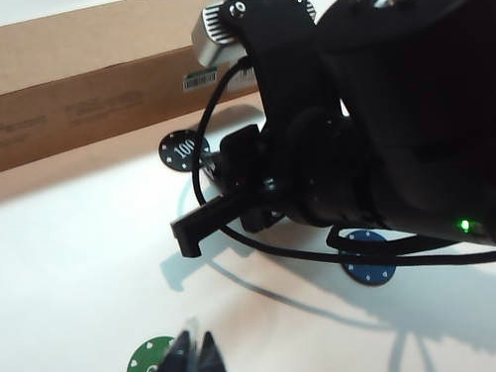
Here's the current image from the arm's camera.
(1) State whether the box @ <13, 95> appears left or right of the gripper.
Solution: Left
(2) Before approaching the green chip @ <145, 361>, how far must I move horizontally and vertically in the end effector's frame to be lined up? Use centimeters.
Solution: 4.4 cm to the left and 13.8 cm down
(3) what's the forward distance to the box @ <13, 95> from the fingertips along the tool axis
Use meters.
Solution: 0.195 m
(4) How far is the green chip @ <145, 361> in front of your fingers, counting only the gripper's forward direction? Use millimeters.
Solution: 105 mm
